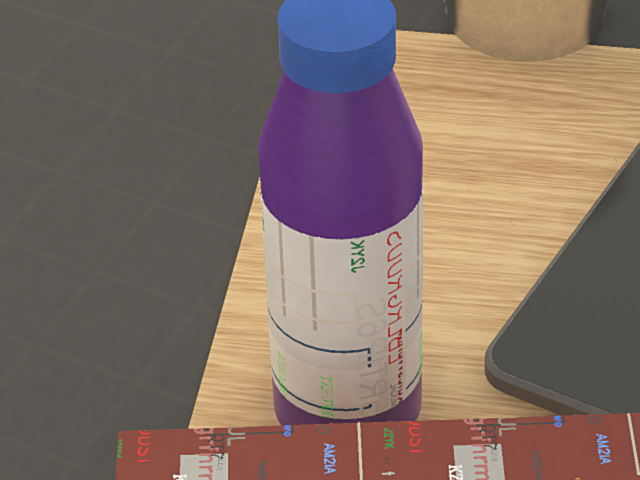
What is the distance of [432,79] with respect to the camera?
30.81 inches

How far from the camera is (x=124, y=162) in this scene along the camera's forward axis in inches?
29.78

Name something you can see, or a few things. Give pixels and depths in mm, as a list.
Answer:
- bottle (342, 220): 594 mm

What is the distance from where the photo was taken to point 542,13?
77.1 centimetres

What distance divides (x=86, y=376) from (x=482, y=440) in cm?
14.3

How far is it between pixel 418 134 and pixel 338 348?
0.066m

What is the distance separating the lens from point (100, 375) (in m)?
0.683

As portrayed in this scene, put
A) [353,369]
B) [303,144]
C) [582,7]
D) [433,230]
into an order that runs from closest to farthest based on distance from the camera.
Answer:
[303,144] → [353,369] → [433,230] → [582,7]

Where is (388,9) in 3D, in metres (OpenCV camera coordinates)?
(0.017, -0.059, 0.578)

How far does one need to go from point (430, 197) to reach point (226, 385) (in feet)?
0.344

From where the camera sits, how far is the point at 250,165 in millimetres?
753

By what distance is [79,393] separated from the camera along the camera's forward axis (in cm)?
67.7

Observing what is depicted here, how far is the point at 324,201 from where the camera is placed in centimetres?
59.0

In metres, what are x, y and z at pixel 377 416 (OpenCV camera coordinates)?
(0.016, 0.050, 0.646)

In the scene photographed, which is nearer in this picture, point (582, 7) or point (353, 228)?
point (353, 228)

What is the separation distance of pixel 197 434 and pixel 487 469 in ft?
0.253

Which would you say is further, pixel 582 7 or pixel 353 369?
pixel 582 7

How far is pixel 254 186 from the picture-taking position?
2.446ft
